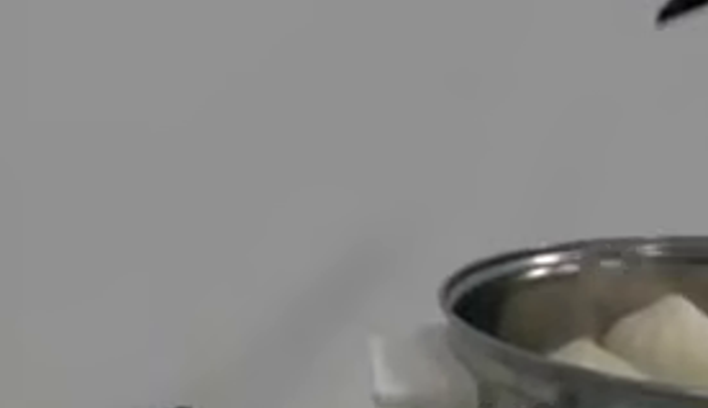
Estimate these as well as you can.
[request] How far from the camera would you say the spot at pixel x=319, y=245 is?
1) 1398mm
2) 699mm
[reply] 2
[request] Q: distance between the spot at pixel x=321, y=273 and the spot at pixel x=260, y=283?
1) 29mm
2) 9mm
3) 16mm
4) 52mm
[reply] 4
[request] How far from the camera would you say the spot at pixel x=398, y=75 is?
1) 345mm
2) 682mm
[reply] 2
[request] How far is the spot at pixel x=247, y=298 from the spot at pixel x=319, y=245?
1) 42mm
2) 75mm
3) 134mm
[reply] 2
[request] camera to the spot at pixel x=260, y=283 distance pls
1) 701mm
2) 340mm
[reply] 1
